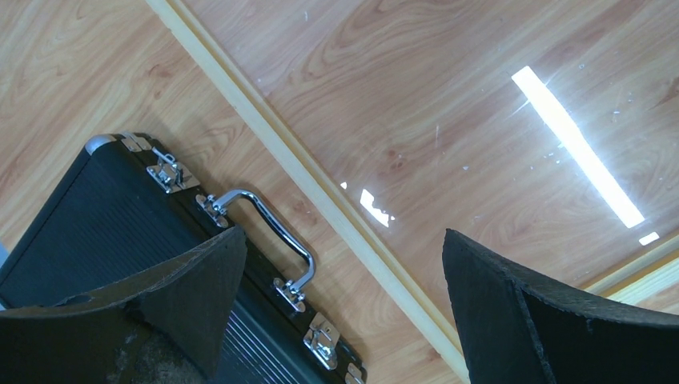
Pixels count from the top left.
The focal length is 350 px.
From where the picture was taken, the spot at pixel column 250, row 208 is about 0.314 metres away.
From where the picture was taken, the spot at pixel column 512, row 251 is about 0.270 metres away.
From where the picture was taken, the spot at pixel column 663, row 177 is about 0.239 metres away.
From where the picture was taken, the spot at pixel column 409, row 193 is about 0.281 metres away.
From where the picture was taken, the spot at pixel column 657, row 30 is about 0.226 metres away.
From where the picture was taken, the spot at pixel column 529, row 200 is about 0.261 metres away.
